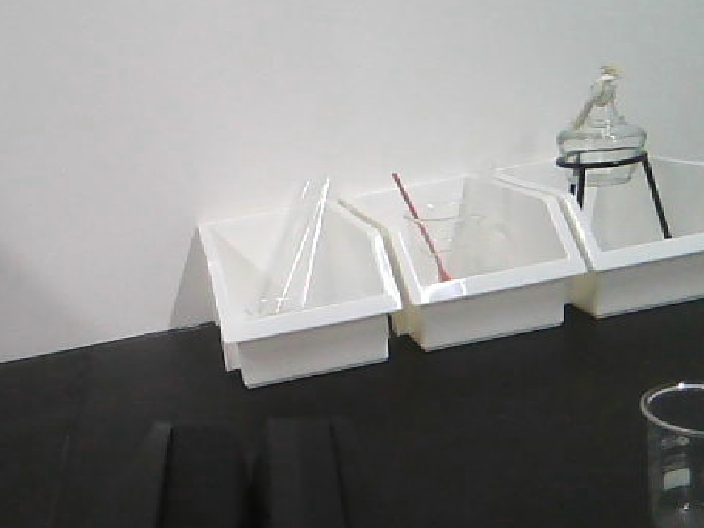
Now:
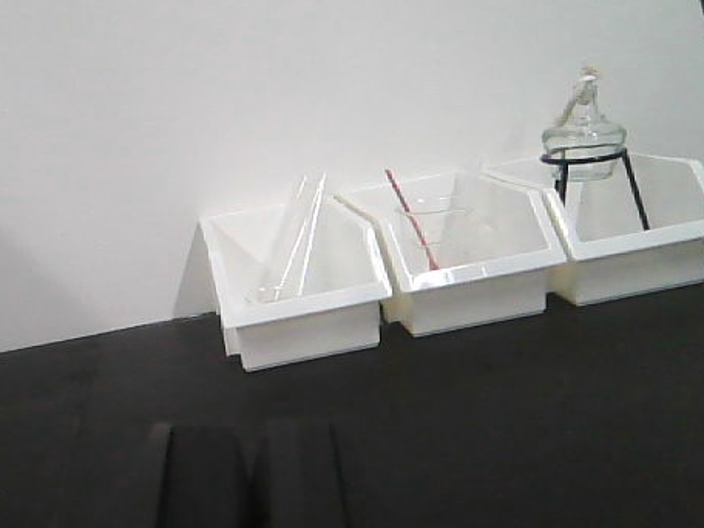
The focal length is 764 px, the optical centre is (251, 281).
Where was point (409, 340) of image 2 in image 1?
[420, 354]
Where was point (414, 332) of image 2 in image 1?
[425, 346]
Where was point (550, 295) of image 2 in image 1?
[568, 307]
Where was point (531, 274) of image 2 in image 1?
[549, 284]
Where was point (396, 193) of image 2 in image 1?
[403, 198]
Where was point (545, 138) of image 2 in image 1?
[561, 140]
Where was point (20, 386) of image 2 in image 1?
[8, 402]
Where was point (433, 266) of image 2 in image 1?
[444, 276]
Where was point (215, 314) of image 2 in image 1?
[214, 324]
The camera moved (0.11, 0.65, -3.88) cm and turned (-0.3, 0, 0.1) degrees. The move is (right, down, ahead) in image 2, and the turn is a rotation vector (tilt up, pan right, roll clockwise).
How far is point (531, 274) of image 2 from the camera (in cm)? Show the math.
In image 1: (549, 284)
Lens distortion: small
Without the rotation = (549, 284) rotated by (0.3, 0, -0.1) degrees = (549, 279)
Parallax in x = 549 − 531 = 18 px
Pixels from centre = 549 − 251 = 298 px
Depth = (focal length × move right − pixels from centre × move ahead) ÷ parallax = (764 × 0.11 − 298 × (-3.88)) ÷ 18 = (84.04 − (-1156.24)) ÷ 18 = 1240.28 ÷ 18 = 68.9 cm
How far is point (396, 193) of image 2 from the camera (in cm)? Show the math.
In image 1: (403, 198)
Lens distortion: small
Without the rotation = (403, 198) rotated by (0.3, 0, -0.1) degrees = (403, 194)
Parallax in x = 403 − 396 = 7 px, too small to triangulate
Estimated depth ≈ 88.2 cm
